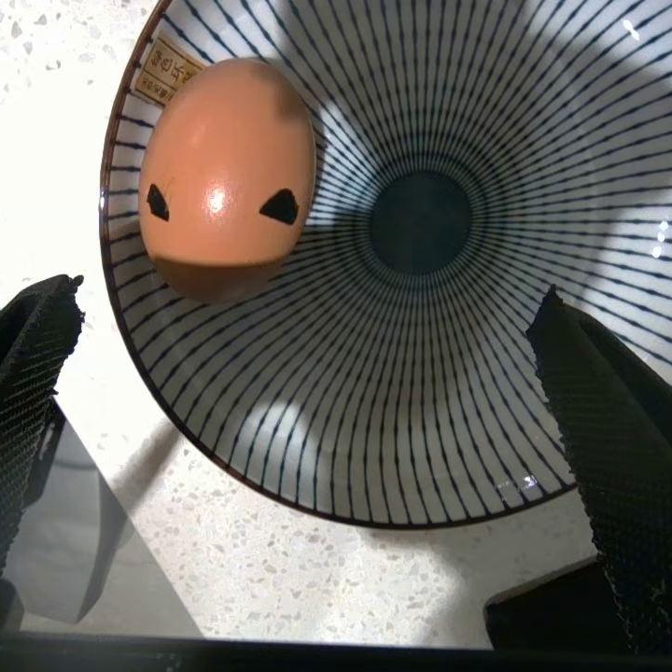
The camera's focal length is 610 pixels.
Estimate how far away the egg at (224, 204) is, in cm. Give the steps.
Physical size ≈ 5.7 cm
Edge pixels: (215, 301), (239, 59)
Apparent size = sqrt((239 - 215)^2 + (301 - 59)^2) = 243 px
Depth = focal length * physical size / apparent size = 610 * 5.7 / 243 = 14.3 cm
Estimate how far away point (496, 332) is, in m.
0.193
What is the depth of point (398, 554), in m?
0.230
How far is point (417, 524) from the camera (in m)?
0.187
